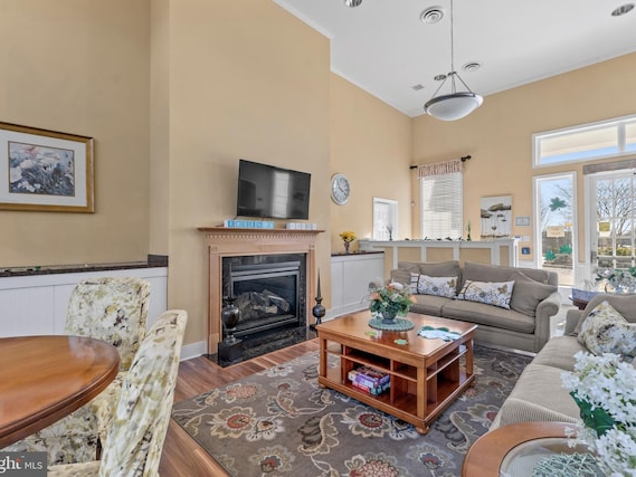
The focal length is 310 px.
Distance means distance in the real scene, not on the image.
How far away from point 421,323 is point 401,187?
481 cm

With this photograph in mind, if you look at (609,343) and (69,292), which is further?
(69,292)

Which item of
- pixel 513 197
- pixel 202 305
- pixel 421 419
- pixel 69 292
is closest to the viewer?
pixel 421 419

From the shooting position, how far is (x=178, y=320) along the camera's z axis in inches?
40.2

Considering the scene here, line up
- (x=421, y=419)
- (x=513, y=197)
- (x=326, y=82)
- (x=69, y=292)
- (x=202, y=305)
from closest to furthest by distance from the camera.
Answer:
(x=421, y=419)
(x=69, y=292)
(x=202, y=305)
(x=326, y=82)
(x=513, y=197)

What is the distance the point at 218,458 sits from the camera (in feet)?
5.84

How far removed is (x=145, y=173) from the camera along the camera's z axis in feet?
11.5

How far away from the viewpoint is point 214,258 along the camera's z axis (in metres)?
3.36

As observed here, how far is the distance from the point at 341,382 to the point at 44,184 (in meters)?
3.20

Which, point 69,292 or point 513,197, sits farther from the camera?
point 513,197

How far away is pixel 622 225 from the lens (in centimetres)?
485

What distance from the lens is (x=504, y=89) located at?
5968mm

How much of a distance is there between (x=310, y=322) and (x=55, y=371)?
10.6 ft

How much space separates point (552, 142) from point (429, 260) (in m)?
3.22

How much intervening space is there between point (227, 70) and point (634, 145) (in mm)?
6197

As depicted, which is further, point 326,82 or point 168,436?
point 326,82

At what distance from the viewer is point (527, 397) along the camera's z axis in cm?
163

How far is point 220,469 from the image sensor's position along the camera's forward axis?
5.59 ft

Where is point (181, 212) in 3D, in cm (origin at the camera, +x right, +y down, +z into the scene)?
(-140, -27, 323)

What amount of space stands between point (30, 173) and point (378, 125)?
18.1ft

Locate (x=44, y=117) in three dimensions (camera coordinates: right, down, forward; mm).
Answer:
(-2510, -1111, 2923)

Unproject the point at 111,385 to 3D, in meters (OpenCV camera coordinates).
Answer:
(-1.13, 0.81, 1.74)

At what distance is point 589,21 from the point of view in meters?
4.13
